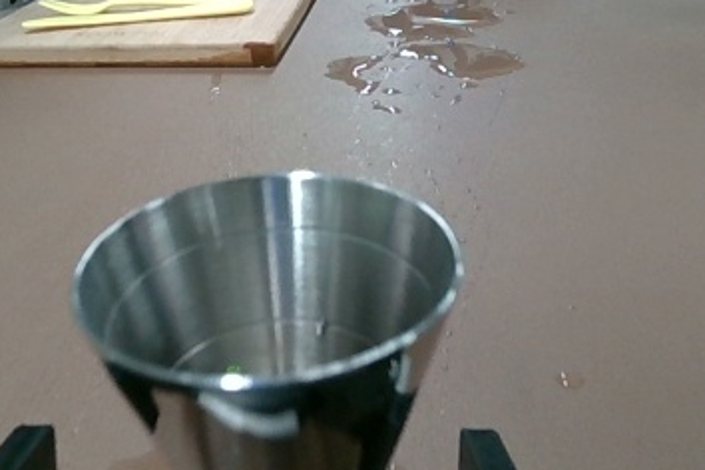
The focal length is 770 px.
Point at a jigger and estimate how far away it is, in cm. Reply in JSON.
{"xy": [263, 313], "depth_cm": 11.6}
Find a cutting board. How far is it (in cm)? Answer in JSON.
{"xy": [253, 38], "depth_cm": 53.4}
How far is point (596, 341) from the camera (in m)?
0.256
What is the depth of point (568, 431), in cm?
22.1
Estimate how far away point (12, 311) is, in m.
0.286
